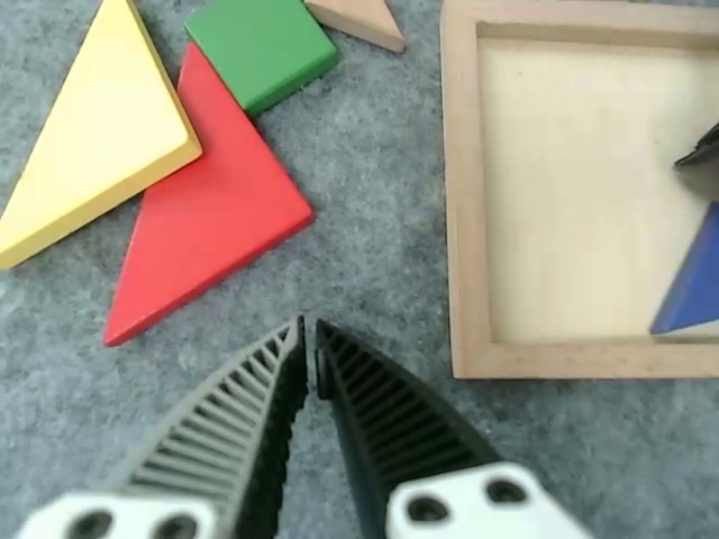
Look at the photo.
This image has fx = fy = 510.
Quick one: depth of the yellow triangle at 97,135 in inches?
5.6 in
Find the distance between the green square at 261,46 and the camera. Measure in inches.
6.1 in
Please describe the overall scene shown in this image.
Several coloured, flat geometric pieces lie on a mottled grey surface to the left, including yellow, red and green ones. To the right is a shallow wooden tray with a blue piece at its right side and a dark object partly in view above it. The black ribbed fingers of a gripper extend from the bottom of the image.
Has pixel 47,138 got more than 3 in of space between it and the camera? Reply YES or NO.
YES
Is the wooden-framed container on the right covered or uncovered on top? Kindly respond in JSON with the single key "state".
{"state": "uncovered"}
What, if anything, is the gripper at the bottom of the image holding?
The gripper is not holding anything.
how far away is the red triangle at 209,213 from the camera in this shot
Measure in inches.
5.7 in
